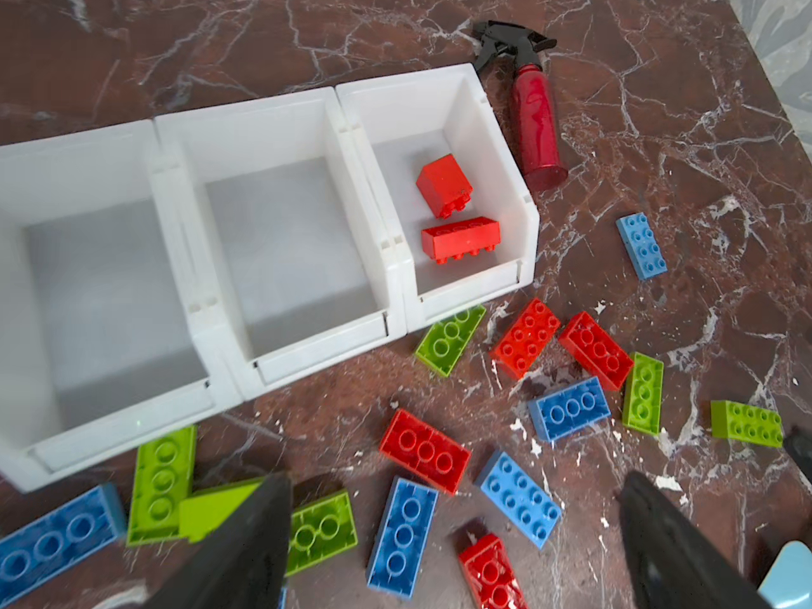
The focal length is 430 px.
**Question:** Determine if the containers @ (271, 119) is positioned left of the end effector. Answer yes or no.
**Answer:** Yes.

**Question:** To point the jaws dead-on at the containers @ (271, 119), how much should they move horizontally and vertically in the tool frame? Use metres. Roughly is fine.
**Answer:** Left by 0.13 m, then up by 0.03 m.

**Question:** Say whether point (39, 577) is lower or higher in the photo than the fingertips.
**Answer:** Lower.

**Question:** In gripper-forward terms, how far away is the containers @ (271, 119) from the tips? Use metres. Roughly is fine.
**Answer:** About 0.26 m.

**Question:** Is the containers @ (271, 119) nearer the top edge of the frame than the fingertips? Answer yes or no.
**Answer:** Yes.

